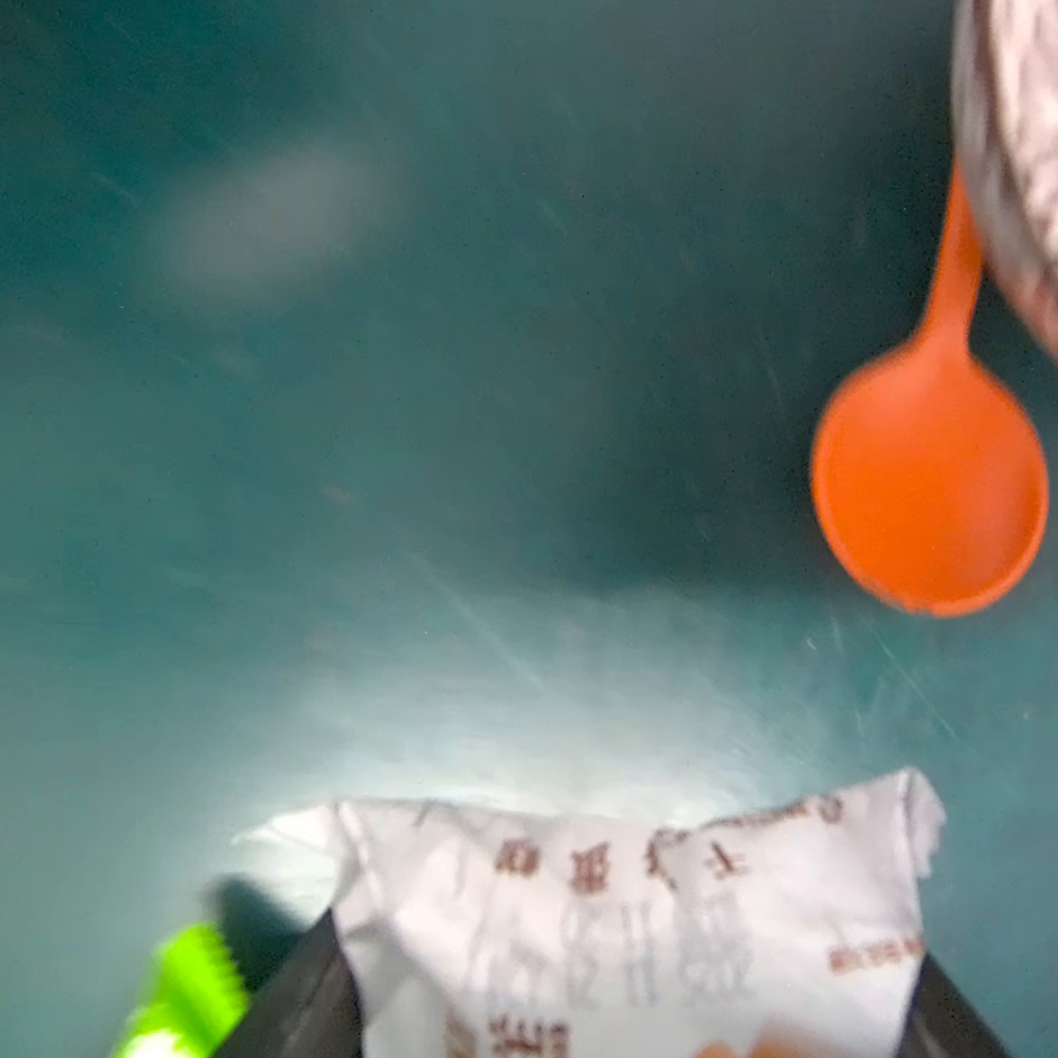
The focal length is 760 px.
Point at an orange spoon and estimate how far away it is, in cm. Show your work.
Position in the image: (930, 460)
Opposite edges: (817, 434), (997, 381)
Size in the image = √((997 - 817)² + (434 - 381)²) = 188 px
True size ≈ 3.4 cm
Distance from the camera = focal length × true size / size in the image = 760 × 3.4 / 188 = 13.7 cm
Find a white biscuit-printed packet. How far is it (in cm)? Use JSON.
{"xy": [630, 994], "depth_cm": 6.7}
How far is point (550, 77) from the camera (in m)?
0.150
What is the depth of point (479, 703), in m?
0.160
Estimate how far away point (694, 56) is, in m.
0.148
